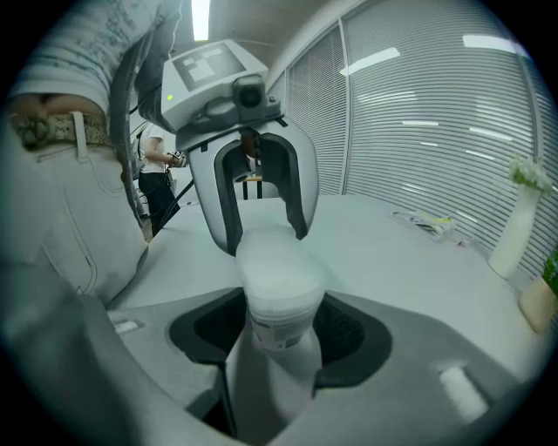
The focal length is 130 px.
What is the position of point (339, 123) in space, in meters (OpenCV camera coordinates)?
(0.480, -0.810, 0.864)

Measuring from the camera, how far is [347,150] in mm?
865

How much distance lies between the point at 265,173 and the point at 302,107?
1.65 metres

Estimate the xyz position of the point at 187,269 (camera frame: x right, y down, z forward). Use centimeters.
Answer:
(-13.7, 6.9, 16.5)

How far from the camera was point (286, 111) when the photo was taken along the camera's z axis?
1507mm

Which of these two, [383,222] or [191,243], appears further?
[383,222]

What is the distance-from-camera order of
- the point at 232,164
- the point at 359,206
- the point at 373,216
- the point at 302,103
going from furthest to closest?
the point at 302,103 → the point at 359,206 → the point at 373,216 → the point at 232,164

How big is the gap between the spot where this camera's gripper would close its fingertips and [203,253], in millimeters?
159

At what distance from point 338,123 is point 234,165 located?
1.18 meters

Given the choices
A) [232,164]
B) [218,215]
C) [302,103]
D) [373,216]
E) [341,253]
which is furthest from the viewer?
[302,103]

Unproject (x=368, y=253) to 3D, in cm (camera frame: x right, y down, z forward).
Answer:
(16.2, 5.6, 21.3)

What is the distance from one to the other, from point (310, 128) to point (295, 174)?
4.801 ft

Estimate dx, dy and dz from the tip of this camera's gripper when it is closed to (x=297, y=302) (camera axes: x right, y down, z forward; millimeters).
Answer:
(16, -13, -47)

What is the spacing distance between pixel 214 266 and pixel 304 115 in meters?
1.67

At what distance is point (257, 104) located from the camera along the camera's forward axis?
8.9 centimetres

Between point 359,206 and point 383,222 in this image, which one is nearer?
point 383,222

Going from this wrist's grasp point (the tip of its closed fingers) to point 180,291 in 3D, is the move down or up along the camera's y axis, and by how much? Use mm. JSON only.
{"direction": "down", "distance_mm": 32}

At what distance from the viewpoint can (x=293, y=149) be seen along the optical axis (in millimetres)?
105

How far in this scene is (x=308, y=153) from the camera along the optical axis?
0.350ft

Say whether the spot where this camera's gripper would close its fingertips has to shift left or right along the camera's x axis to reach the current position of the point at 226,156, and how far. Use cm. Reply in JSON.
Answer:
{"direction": "left", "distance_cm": 4.0}

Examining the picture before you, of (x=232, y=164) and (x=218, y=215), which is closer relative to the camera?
(x=218, y=215)

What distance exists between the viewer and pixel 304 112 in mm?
1198

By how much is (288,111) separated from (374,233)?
6.457 ft

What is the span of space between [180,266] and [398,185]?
38.98 inches

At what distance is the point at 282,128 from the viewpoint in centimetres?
10.8

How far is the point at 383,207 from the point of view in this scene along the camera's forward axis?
0.53 meters

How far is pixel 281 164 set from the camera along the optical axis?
0.13 metres
